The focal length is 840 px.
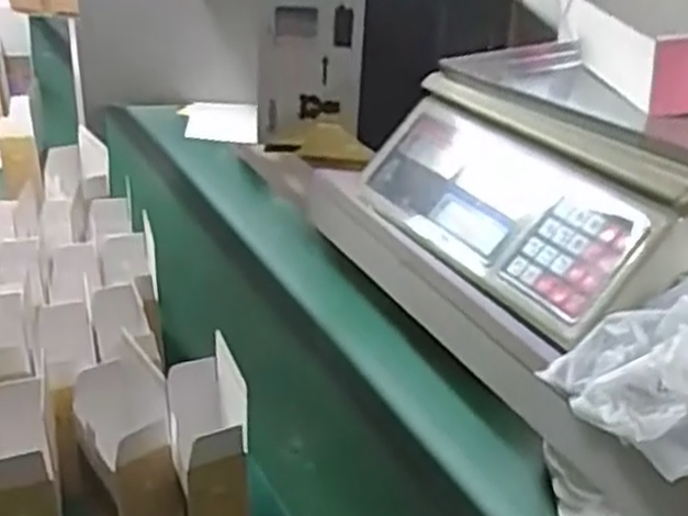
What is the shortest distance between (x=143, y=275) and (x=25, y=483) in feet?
1.04

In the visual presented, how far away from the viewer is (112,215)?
125.7 cm

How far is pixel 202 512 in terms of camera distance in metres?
0.85

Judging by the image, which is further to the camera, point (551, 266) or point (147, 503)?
point (147, 503)

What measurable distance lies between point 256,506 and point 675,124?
623 millimetres

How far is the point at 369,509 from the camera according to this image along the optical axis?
1.00 metres

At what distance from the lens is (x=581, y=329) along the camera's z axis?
1.648 ft

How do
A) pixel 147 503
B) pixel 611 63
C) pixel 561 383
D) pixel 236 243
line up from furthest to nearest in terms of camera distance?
1. pixel 236 243
2. pixel 147 503
3. pixel 611 63
4. pixel 561 383

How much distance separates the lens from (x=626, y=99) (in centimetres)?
79.7

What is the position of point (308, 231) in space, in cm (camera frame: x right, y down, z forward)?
(-6.5, -5.0, 158.6)

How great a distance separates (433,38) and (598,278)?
1.035ft

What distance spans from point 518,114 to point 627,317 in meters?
0.20

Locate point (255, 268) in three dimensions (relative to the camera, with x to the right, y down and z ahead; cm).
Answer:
(-16.2, 1.9, 154.6)

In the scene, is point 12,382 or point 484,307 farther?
point 12,382

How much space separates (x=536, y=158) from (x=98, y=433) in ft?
1.67

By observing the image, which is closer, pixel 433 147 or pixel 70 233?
pixel 433 147

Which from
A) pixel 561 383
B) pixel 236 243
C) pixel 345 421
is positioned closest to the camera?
pixel 561 383

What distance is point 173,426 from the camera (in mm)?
839

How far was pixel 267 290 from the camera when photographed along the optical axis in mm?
1486

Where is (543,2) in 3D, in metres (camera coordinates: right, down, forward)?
(0.192, -0.244, 0.806)

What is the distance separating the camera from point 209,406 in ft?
2.79

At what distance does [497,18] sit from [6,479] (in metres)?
0.61

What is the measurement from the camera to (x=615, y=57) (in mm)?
764
